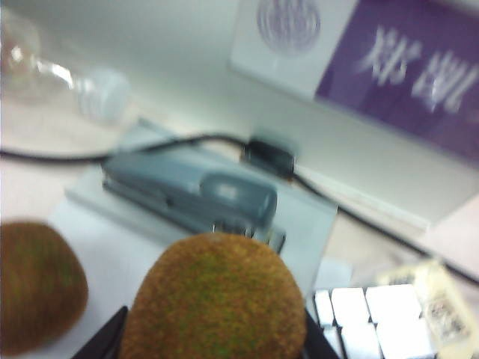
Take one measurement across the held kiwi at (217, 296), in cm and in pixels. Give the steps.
Actual size ≈ 4.2 cm
Opposite edges: (136, 296), (301, 296)
Size in pixels = 301 − 136 = 165 px
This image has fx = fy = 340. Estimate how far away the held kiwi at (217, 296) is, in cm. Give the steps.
Distance from the camera = focal length × actual size ÷ size in pixels = 340 × 4.2 ÷ 165 = 8.7 cm
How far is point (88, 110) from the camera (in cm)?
26.3
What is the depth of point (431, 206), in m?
0.26
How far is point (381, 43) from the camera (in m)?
0.18
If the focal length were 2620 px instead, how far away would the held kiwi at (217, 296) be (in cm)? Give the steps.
Distance from the camera = focal length × actual size ÷ size in pixels = 2620 × 4.2 ÷ 165 = 66.7 cm
